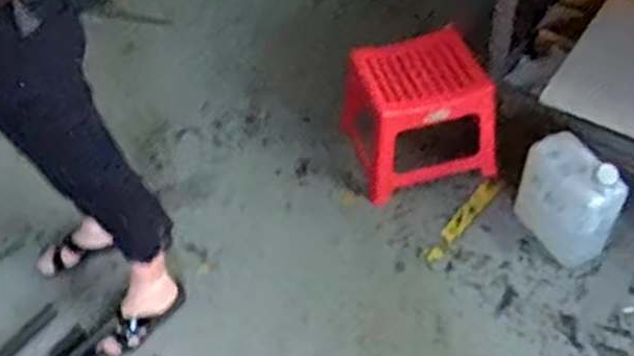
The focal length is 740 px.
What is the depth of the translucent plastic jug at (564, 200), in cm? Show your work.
Endpoints: (523, 166), (611, 234)
True size ≈ 23.1 cm
Size in the image = √((611 - 523)² + (234 - 166)²) = 111 px
Depth = focal length · true size / size in the image = 740 · 23.1 / 111 = 154.0 cm
